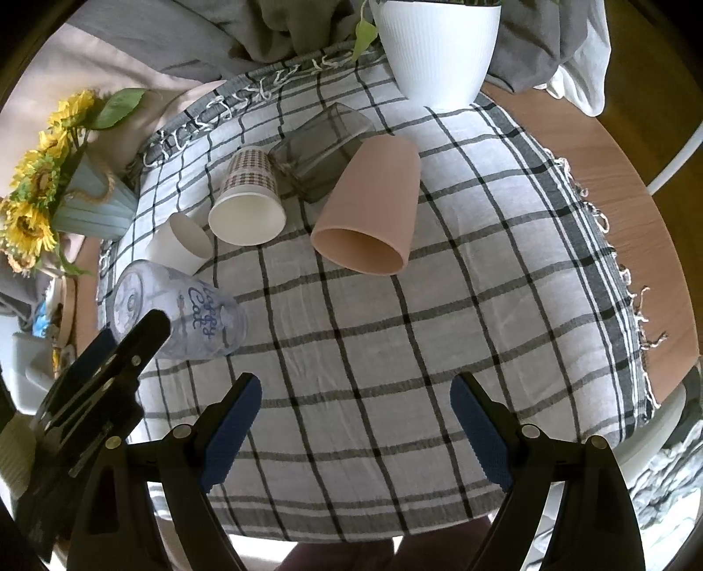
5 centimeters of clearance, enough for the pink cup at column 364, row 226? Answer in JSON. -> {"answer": false}
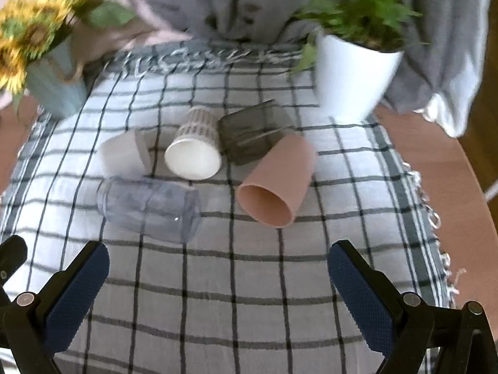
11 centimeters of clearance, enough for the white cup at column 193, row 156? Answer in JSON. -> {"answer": true}
